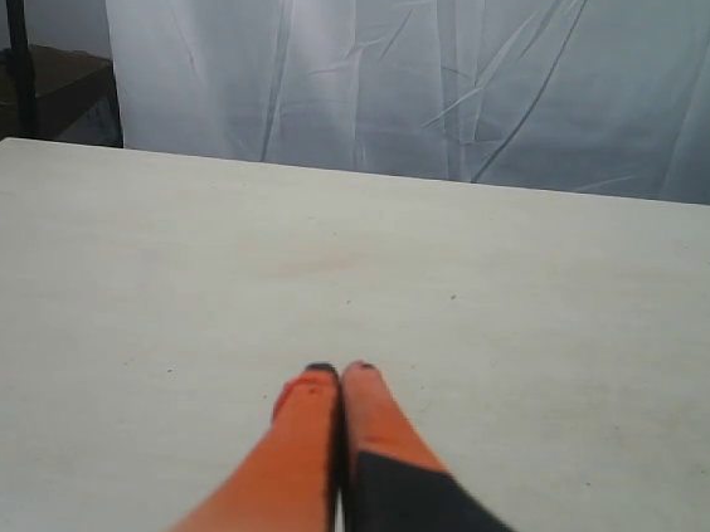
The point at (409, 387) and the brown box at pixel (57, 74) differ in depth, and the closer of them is the point at (409, 387).
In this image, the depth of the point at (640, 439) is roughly 39.0 cm.
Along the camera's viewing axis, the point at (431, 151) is 83.4 cm out.
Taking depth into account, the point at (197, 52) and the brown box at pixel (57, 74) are 25.2 cm apart.
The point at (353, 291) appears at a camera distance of 49.5 cm.
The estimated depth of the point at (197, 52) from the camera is 76.4 cm.
